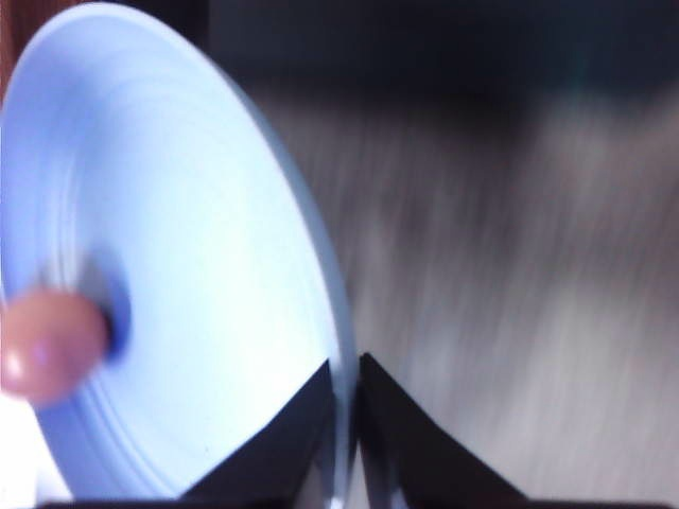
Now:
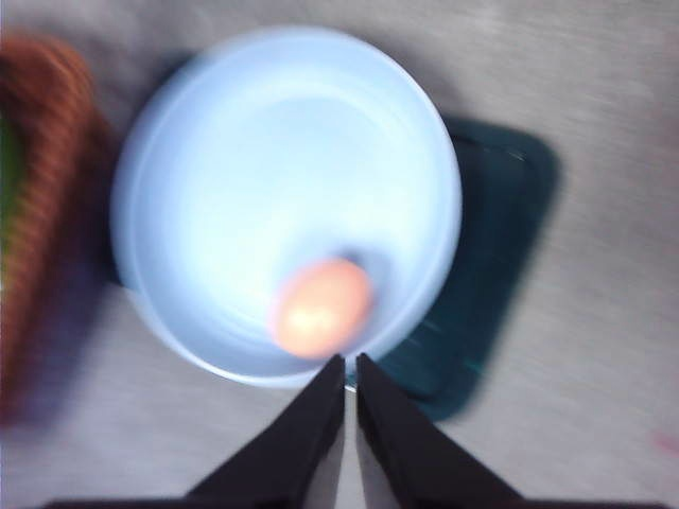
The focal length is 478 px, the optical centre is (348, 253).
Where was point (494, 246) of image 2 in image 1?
out of view
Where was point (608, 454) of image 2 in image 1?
out of view
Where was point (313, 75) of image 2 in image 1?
out of view
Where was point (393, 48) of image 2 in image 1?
out of view
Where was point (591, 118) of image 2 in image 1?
out of view
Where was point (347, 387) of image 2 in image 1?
on the gripper
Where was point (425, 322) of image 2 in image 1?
out of view
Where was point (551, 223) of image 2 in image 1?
out of view
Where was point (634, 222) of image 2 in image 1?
out of view
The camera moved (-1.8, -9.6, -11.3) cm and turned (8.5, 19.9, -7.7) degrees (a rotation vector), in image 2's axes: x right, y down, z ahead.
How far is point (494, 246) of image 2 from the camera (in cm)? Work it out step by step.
Match in image 1: out of view, so can't triangulate
Depth by eye ~ 25.7 cm
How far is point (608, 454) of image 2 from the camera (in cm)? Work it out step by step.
Match in image 1: out of view, so can't triangulate
Depth by eye ~ 23.7 cm
